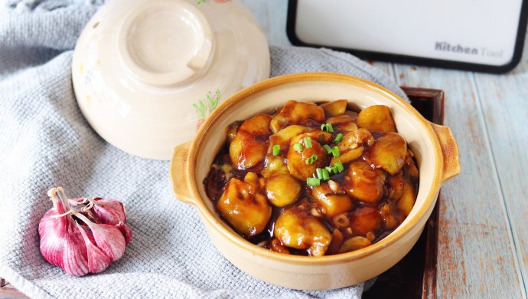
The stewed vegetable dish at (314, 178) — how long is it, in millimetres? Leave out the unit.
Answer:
136
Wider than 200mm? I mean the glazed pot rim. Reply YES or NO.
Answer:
NO
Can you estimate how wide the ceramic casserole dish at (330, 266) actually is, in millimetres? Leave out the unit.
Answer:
184
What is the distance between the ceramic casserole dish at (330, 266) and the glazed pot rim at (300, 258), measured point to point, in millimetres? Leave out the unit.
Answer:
19
